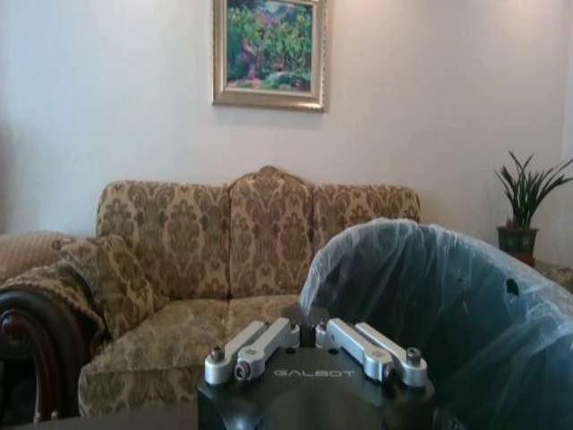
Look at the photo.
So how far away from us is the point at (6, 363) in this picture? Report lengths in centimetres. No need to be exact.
Roughly 110 centimetres.
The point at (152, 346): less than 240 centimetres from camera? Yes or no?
Yes.
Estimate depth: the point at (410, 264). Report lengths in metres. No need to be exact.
Roughly 0.33 metres.
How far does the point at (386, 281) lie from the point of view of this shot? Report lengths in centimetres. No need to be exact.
Roughly 32 centimetres.
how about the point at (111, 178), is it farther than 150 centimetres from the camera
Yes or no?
Yes.
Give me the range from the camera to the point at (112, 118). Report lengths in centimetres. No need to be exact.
Roughly 194 centimetres.
